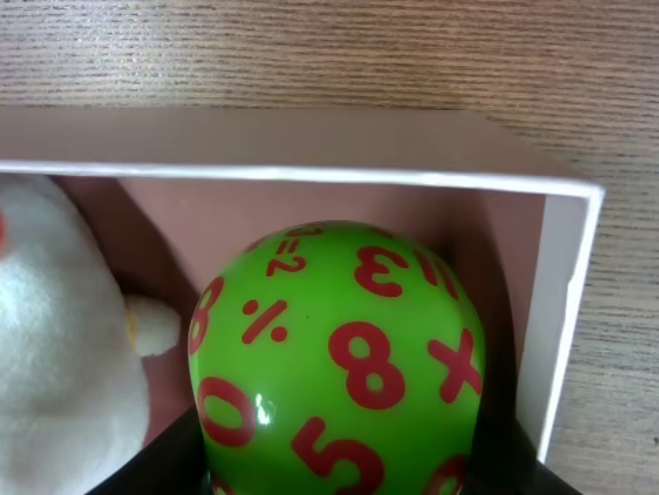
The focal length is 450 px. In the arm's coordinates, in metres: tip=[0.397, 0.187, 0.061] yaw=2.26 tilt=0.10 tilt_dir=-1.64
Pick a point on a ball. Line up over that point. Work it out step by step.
Ball: pixel (338, 345)
Going straight down, the gripper lands at: (360, 273)
Gap right in the image ≈ 0.000 m
Gap up in the image ≈ 0.028 m, ignoring height (the point only appears below the landing spot because of the viewpoint)
Image right, in the arm's axes = (cos(yaw), sin(yaw)) = (cos(2.26), sin(2.26)) = (-0.636, 0.772)
Image up, in the arm's axes = (-sin(yaw), cos(yaw)) = (-0.772, -0.636)
Move = gap right * image right + gap up * image up = 0.000 * (-0.636, 0.772) + 0.028 * (-0.772, -0.636) = (-0.022, -0.018) m
Target = tip + move = (0.397, 0.187) + (-0.022, -0.018) = (0.375, 0.169) m
Distance to move = sqrt((-0.022)^2 + (-0.018)^2) = 0.028 m
Already lined up (within 0.02 m)? 0.028 >= 0.02, so no
